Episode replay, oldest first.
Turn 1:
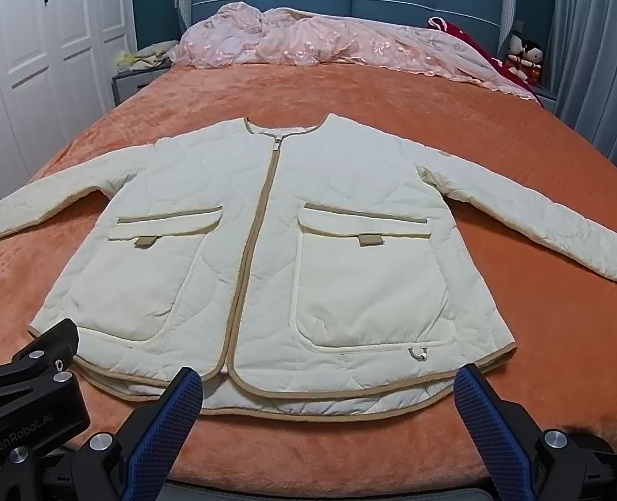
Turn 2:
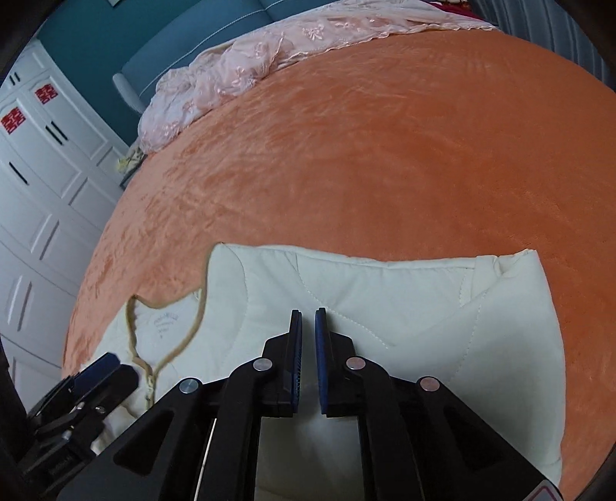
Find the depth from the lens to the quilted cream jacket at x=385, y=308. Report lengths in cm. 11.2 centimetres
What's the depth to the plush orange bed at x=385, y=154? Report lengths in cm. 18.5 centimetres
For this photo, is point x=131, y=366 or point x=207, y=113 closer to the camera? point x=131, y=366
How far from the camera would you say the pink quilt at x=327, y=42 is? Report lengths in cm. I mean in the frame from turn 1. 125.8 centimetres
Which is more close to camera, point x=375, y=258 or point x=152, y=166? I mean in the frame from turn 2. point x=375, y=258
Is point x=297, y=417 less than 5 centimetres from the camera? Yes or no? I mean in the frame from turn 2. no
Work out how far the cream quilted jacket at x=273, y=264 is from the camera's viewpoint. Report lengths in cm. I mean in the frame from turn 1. 38.0 centimetres
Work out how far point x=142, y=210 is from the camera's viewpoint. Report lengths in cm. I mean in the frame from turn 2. 44.2 centimetres
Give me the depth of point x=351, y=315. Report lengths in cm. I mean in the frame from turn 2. 11.7 centimetres
